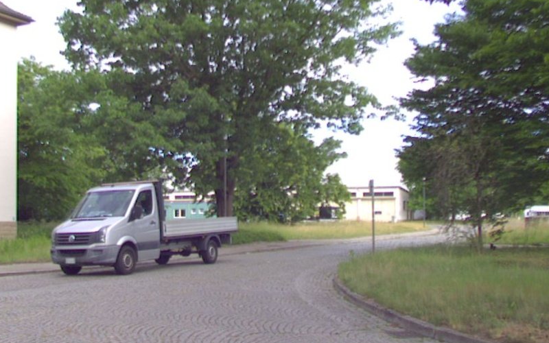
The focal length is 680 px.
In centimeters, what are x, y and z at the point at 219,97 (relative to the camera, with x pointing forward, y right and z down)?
(3203, -263, -336)

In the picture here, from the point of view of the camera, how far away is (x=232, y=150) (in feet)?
111

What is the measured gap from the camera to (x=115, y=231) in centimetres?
1640

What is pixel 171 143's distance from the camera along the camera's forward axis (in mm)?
28633

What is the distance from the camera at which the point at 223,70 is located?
32.4 metres

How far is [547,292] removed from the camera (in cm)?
1170

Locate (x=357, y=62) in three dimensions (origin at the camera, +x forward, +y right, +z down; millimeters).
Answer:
(37006, 4260, -5569)

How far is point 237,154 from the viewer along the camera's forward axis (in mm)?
34705

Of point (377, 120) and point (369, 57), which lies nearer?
point (377, 120)

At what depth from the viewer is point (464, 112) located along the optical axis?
24.0m

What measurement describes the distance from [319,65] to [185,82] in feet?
22.3

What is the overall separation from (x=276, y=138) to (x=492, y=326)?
29.5 m

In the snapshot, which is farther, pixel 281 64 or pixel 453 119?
pixel 281 64

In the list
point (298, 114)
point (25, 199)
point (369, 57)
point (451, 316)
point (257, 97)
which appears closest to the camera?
point (451, 316)

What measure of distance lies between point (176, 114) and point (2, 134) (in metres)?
12.4

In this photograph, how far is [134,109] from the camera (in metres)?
28.3

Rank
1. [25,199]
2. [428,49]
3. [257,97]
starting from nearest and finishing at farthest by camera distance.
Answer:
[428,49] < [257,97] < [25,199]

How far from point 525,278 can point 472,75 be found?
10.7 m

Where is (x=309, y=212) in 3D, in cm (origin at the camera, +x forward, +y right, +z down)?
(6171, 298, 358)

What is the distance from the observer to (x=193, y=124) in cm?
2905

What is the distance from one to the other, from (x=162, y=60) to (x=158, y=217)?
17812mm

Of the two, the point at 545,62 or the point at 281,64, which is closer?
the point at 545,62

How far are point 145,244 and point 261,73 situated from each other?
16.7 m
